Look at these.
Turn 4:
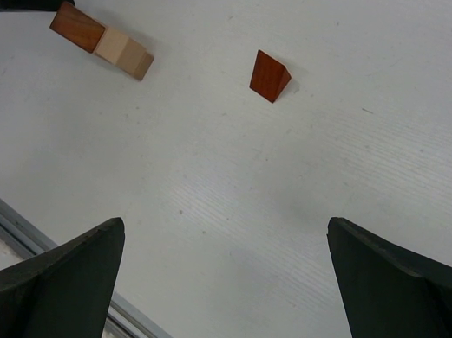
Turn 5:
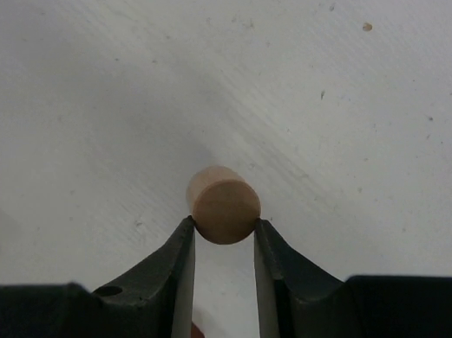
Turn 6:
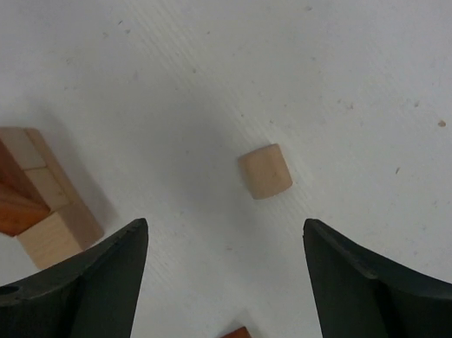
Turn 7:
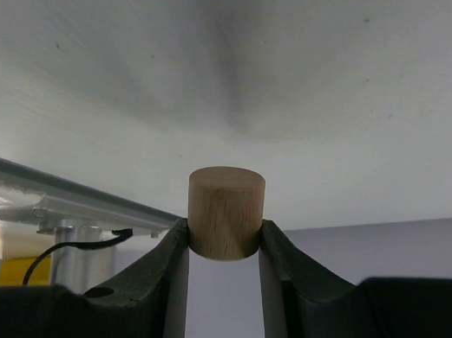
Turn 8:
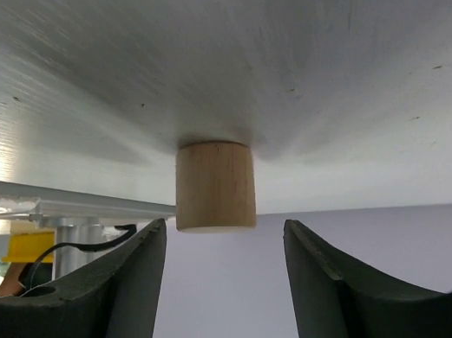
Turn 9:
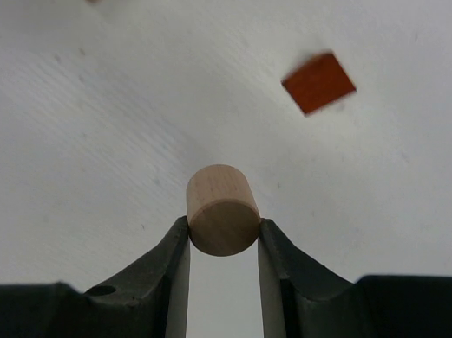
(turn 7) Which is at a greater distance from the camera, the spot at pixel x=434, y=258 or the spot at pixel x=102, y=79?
The spot at pixel x=434, y=258.

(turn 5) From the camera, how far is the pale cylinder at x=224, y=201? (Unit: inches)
About 5.5 in.

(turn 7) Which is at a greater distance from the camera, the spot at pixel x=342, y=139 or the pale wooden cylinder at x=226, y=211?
The spot at pixel x=342, y=139.

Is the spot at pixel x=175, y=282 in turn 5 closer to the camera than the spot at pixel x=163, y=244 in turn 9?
Yes.

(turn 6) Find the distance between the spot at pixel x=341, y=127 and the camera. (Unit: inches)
About 9.4 in.

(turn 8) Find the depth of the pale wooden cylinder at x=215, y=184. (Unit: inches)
About 4.5 in.

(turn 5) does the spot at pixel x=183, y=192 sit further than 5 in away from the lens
Yes.

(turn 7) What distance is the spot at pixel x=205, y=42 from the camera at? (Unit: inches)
About 4.1 in.

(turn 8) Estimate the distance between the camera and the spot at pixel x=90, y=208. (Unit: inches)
About 10.1 in.

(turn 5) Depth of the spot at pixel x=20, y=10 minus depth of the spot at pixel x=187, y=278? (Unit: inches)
About 3.2 in.

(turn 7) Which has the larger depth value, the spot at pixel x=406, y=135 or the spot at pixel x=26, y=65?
The spot at pixel x=406, y=135.

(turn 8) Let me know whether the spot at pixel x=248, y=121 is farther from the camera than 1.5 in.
Yes.

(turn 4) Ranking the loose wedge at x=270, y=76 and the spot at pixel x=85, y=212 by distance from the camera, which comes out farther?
The spot at pixel x=85, y=212.

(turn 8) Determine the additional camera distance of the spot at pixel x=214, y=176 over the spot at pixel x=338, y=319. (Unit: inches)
About 1.5 in.

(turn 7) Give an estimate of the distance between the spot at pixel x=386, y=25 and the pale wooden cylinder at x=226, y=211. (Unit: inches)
About 3.1 in.

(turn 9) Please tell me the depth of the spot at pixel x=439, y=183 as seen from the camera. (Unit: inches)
About 9.6 in.

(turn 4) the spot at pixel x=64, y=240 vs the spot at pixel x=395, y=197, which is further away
The spot at pixel x=64, y=240.

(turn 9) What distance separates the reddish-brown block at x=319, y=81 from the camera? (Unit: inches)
About 8.1 in.

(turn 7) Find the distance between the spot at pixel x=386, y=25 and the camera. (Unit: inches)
About 3.8 in.

